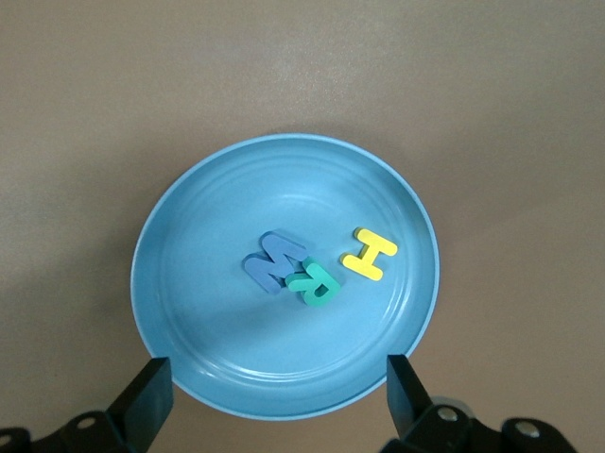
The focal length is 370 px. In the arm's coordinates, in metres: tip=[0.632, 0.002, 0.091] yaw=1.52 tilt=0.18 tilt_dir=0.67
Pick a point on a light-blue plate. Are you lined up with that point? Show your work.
Light-blue plate: pixel (285, 284)
Going straight down, the gripper lands at: (271, 285)
Offset right in the image ≈ 0.009 m
Offset up in the image ≈ -0.003 m
Image right, in the arm's axes = (cos(yaw), sin(yaw)) = (cos(1.52), sin(1.52)) = (0.051, 0.999)
Image up, in the arm's axes = (-sin(yaw), cos(yaw)) = (-0.999, 0.051)
Move = offset right × image right + offset up × image up = 0.009 × (0.051, 0.999) + (-0.003) × (-0.999, 0.051) = (0.003, 0.009) m
Goal = tip + move = (0.632, 0.002) + (0.003, 0.009) = (0.635, 0.011) m
Length of the move = √(0.003² + 0.009²) = 0.009 m
Lined up (within 0.02 m)? 0.009 < 0.02, so yes
